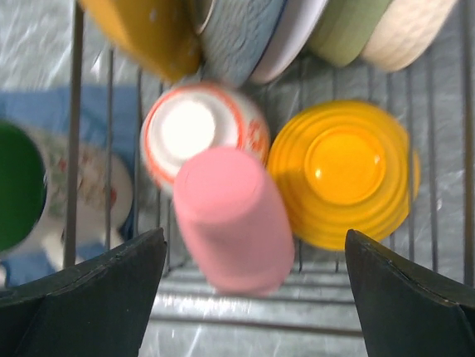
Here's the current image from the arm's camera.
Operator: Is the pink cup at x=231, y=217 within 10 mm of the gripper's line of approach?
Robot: No.
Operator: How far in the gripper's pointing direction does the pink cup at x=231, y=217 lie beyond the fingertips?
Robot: That'd be 2.7 cm.
